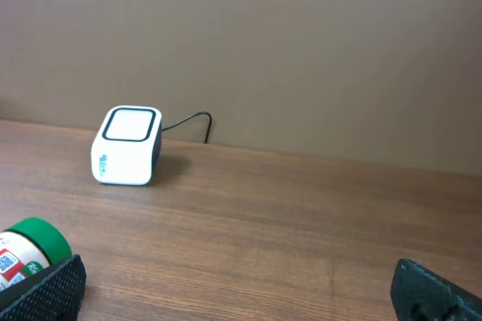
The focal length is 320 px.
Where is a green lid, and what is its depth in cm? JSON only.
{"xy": [34, 227], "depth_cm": 28.7}
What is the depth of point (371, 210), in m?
0.472
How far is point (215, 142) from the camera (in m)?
0.646
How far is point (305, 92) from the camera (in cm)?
57.8
